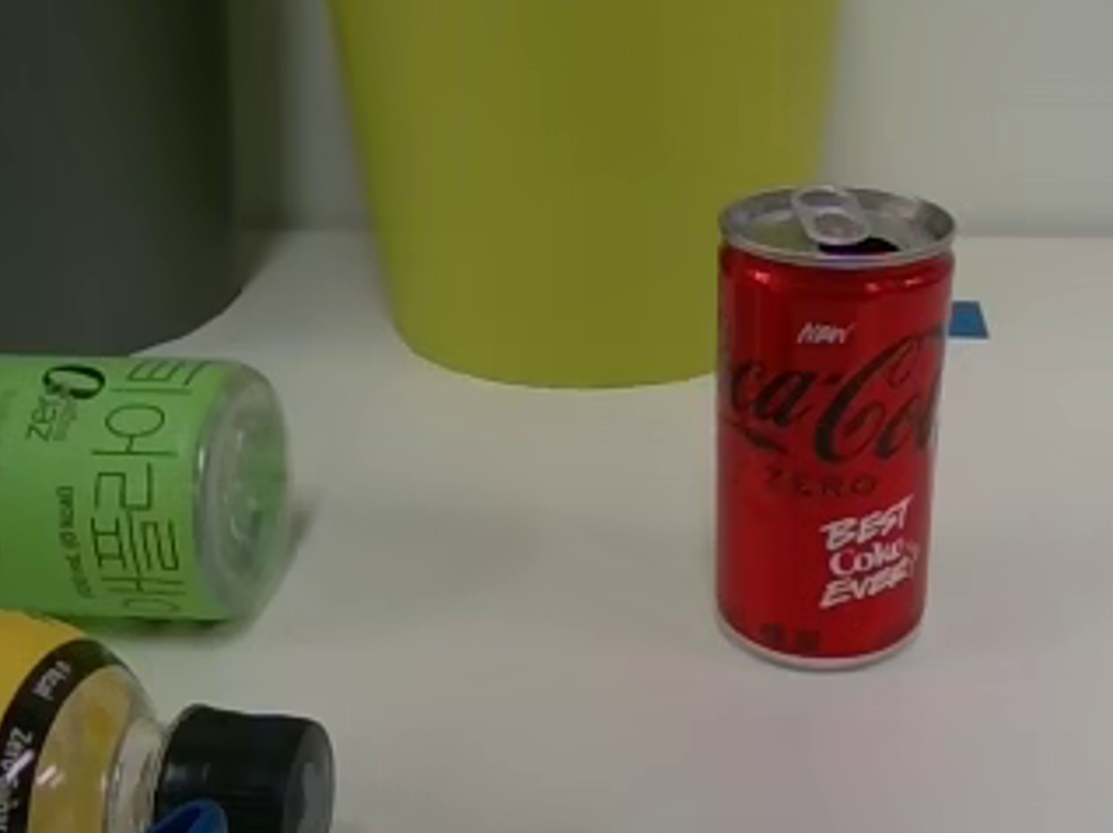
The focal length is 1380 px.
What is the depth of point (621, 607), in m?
0.35
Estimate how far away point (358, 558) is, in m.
0.37
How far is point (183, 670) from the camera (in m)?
0.33
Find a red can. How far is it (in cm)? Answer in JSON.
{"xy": [831, 369], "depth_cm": 28.8}
